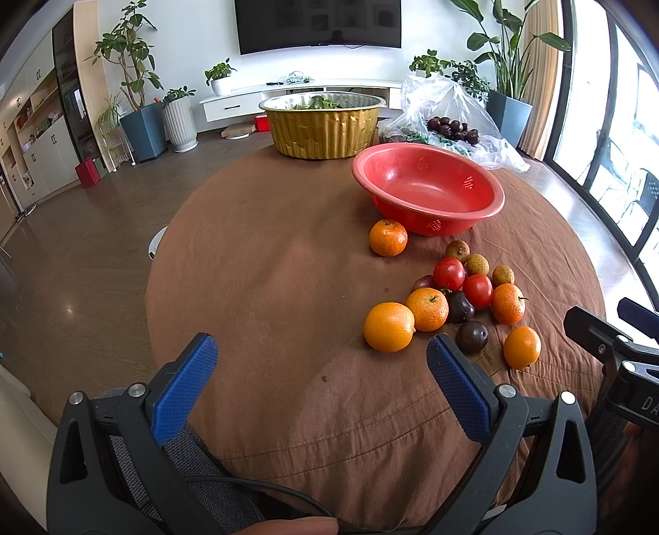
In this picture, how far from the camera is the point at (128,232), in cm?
117.0 centimeters.
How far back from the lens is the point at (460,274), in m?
0.198 meters.
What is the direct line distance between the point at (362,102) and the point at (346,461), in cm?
60.1 centimeters.
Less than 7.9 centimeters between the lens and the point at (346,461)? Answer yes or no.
No.
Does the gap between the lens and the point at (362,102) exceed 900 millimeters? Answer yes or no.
No.
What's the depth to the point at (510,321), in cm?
17.8 centimeters.
